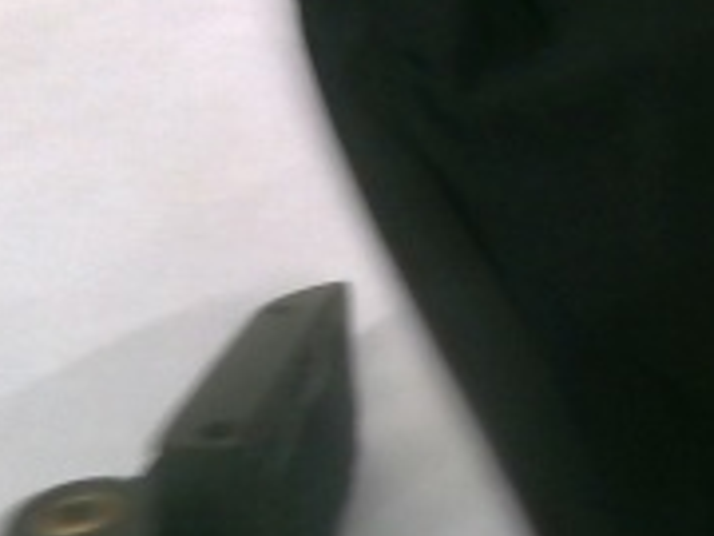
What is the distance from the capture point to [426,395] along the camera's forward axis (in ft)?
0.349

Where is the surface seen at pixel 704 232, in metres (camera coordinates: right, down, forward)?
(0.047, -0.005, 0.112)

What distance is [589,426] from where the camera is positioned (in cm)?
9.4

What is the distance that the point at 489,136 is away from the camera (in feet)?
0.373

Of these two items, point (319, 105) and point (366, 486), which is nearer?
point (366, 486)

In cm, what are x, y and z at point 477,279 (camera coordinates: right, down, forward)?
(1.5, 0.1, 10.2)

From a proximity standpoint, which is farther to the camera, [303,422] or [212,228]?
[212,228]

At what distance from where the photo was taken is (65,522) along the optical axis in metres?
0.065

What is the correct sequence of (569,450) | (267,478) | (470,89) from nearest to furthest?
(267,478)
(569,450)
(470,89)

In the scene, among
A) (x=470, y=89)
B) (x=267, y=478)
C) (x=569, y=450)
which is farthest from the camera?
(x=470, y=89)

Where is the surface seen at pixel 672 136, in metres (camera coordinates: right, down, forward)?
(0.045, -0.019, 0.119)

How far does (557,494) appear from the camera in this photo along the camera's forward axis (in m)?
0.095

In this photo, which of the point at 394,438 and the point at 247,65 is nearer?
the point at 394,438

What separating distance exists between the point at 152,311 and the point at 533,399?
0.051 metres

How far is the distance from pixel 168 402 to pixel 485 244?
0.044 m

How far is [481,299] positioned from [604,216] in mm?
23

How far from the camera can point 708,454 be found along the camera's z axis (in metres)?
0.095

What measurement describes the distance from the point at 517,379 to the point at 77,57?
3.11 inches

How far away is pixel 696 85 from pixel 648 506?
6.6cm

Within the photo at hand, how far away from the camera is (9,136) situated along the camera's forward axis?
12.5 cm

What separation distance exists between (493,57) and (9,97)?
0.067m

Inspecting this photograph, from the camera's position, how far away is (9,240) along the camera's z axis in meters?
0.119

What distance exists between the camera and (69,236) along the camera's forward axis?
0.120 meters
